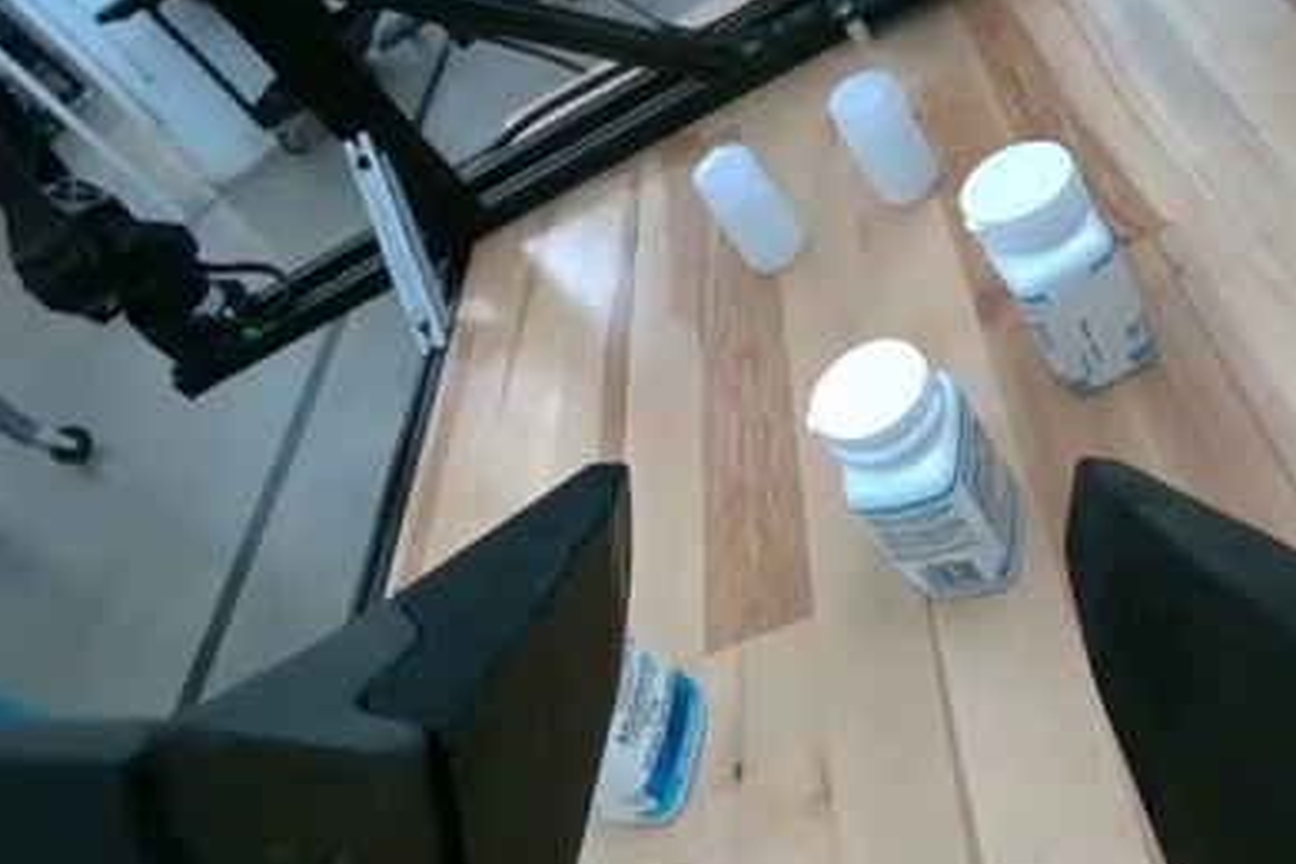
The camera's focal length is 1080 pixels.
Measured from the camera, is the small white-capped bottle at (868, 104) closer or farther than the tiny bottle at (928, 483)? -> farther
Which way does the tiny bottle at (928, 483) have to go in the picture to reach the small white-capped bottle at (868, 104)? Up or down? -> up
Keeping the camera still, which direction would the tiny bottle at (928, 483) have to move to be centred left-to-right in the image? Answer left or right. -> left
